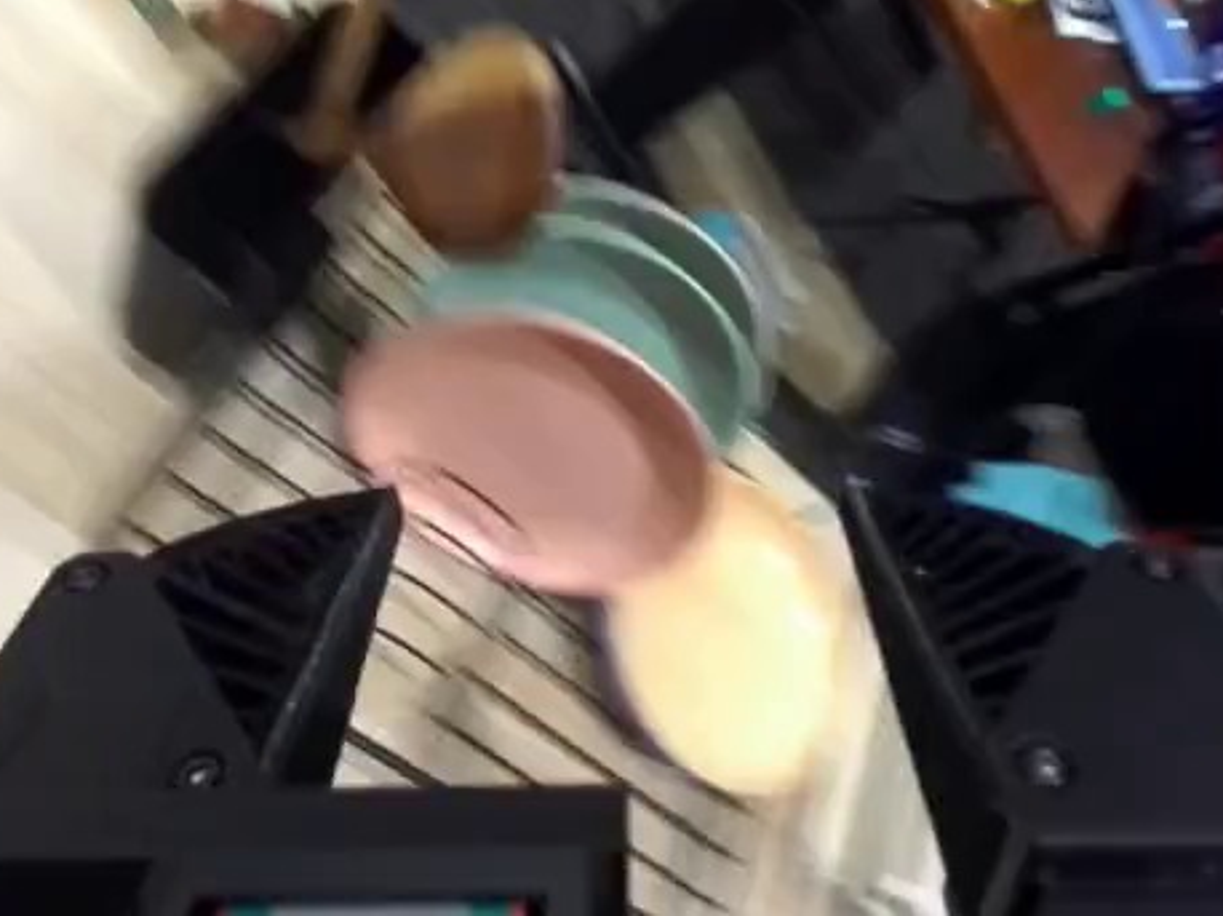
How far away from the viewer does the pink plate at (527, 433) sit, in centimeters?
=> 45.9 centimeters
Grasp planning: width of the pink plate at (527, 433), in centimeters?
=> 16.9 centimeters
